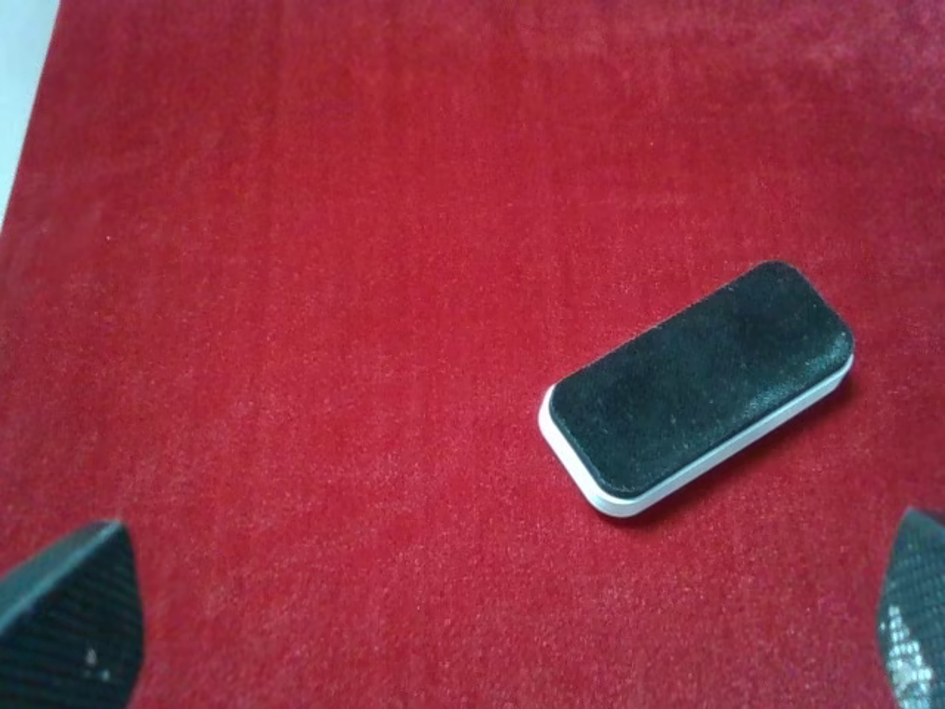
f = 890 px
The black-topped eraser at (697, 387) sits 0.245 m from the gripper's fingertips.
